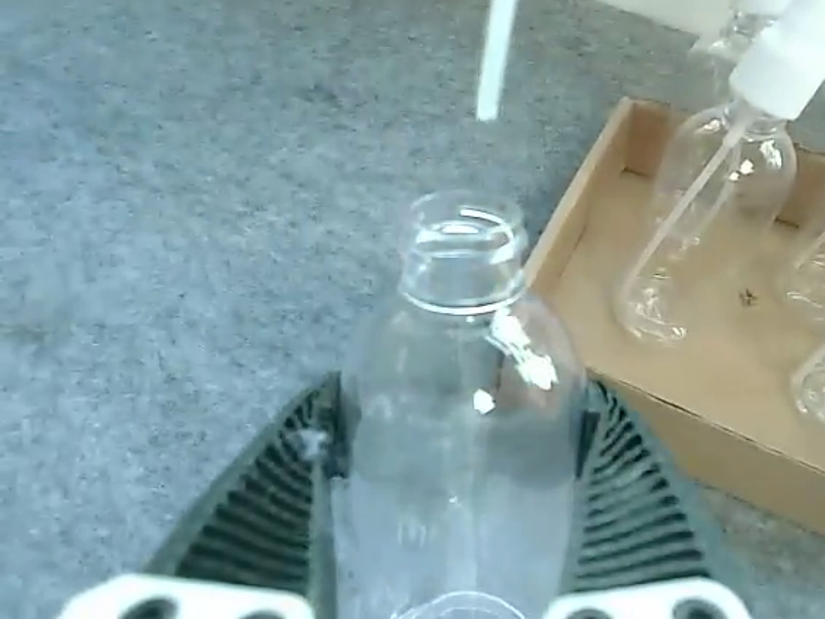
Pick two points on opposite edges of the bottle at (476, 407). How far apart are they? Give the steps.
Real size ≈ 4.2 cm
Endpoints: (342, 402), (580, 411)
Apparent size = √((580 − 342)² + (411 − 402)²) = 238 px
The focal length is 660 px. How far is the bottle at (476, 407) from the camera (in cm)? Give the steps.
Distance = focal length × real size / apparent size = 660 × 4.2 / 238 = 11.6 cm
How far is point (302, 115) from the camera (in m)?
0.347
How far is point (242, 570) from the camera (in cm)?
8.0
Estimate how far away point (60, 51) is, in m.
0.370
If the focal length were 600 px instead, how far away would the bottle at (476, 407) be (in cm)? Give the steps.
Distance = focal length × real size / apparent size = 600 × 4.2 / 238 = 10.6 cm
